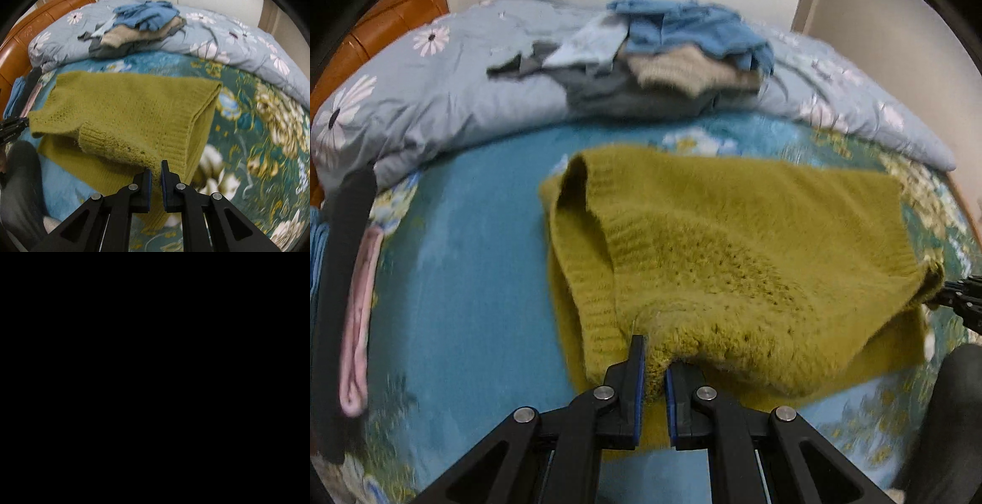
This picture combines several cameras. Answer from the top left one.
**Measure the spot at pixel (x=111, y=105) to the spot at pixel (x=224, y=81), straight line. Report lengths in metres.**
0.278

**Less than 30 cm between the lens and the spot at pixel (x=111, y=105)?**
yes

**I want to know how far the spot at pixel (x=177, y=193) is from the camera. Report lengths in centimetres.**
7.0

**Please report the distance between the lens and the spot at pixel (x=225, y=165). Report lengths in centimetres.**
17.9

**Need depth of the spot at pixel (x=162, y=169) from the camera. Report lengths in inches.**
3.8

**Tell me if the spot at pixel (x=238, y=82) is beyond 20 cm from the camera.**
yes

